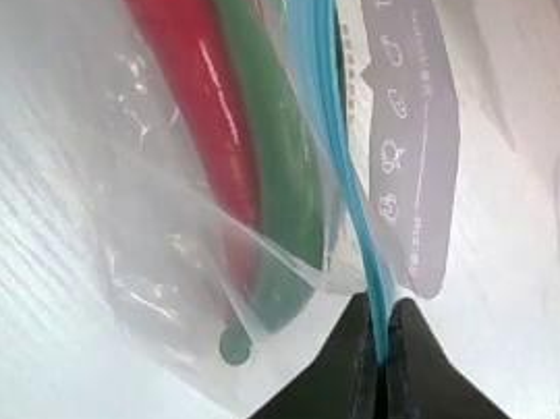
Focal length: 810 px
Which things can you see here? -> A clear plastic bag with a blue strip, a red pepper, a green pepper, a grey printed label and dark gripper fingers.
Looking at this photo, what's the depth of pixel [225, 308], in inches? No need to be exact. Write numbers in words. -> twelve inches
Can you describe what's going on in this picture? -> A clear plastic bag holding a long red pepper and a long green pepper lies on a pale surface. The bag has a blue strip along its edge, and a grey printed label with small white icons is beside the peppers. Dark gripper fingers at the bottom of the view are at the blue strip.
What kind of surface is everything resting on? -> A pale, whitish surface.
